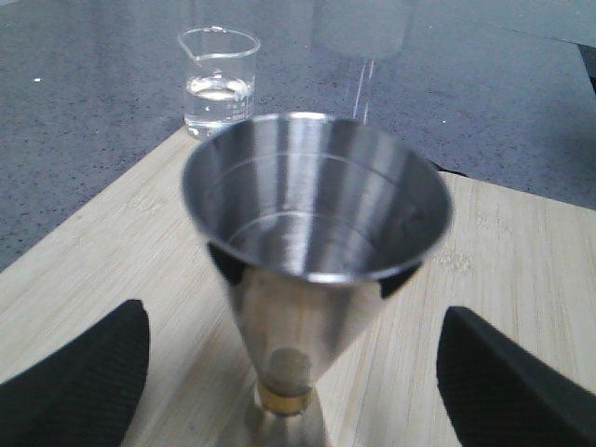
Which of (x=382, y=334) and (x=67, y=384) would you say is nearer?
(x=67, y=384)

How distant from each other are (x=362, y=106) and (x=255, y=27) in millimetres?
208

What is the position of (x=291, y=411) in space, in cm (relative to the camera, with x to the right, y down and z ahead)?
(-0.2, 5.8, 12.9)

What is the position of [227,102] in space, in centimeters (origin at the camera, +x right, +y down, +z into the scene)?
(-4.3, -6.3, 28.2)

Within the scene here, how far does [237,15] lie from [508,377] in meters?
0.562

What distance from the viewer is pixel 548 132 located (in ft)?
1.336

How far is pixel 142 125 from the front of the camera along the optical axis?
1.125 feet

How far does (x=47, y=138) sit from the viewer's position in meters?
0.315

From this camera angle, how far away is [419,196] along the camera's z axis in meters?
0.106

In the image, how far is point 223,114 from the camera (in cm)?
28.6

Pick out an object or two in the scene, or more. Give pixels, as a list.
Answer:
- glass beaker (219, 78)

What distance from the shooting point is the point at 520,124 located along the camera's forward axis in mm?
414

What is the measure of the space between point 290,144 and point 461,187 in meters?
0.208

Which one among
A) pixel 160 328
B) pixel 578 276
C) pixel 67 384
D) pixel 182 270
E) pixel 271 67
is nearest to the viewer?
pixel 67 384

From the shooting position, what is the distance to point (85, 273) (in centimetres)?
20.5

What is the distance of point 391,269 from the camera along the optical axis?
85mm

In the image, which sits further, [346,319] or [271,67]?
[271,67]

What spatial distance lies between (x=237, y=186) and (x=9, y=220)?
19.9 centimetres
